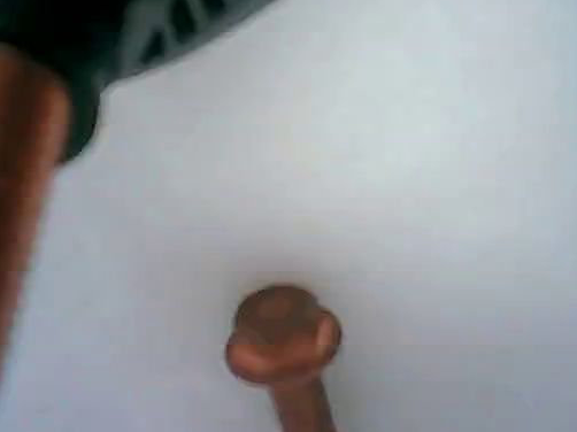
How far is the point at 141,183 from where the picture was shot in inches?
3.21

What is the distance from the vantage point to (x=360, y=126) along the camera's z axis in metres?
0.077

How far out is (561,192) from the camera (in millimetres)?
80

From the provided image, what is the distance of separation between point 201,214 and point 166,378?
0.106 ft

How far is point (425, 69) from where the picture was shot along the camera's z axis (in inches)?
2.90

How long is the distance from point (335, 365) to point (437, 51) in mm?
56

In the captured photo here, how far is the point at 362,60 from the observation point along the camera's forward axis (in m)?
0.073

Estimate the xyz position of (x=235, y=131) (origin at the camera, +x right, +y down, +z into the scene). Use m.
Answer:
(-0.008, -0.013, 0.078)

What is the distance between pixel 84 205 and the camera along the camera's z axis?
0.273 feet

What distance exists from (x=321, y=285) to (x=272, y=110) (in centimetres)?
3.1

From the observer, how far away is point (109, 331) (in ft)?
0.300

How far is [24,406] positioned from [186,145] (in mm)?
60

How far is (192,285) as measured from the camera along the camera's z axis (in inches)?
3.47

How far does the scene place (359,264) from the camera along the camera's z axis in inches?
3.40

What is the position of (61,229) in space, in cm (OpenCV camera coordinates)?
(-3.7, 0.2, 8.5)

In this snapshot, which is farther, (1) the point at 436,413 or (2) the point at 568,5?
(1) the point at 436,413

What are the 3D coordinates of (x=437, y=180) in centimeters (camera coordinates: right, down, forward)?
(2.3, -0.5, 8.0)

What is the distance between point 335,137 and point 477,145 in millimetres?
21
